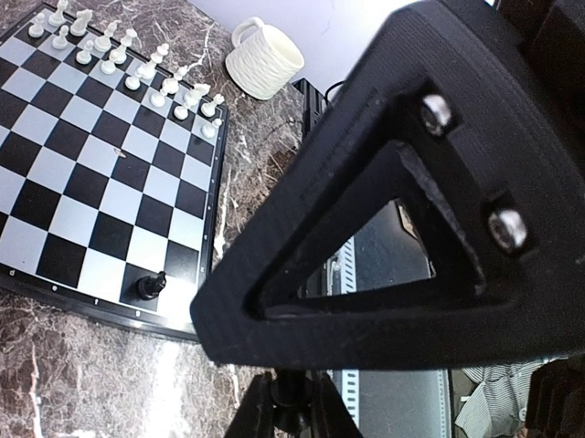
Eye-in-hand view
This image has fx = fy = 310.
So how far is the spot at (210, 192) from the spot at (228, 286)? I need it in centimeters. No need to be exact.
Roughly 25cm.
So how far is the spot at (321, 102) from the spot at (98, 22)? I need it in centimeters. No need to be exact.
Roughly 49cm.
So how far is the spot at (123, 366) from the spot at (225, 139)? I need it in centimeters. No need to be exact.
Roughly 26cm.
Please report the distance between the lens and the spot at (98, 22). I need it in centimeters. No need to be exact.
Roughly 28cm.
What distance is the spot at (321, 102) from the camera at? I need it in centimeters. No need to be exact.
Roughly 67cm.
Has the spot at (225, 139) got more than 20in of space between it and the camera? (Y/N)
N.
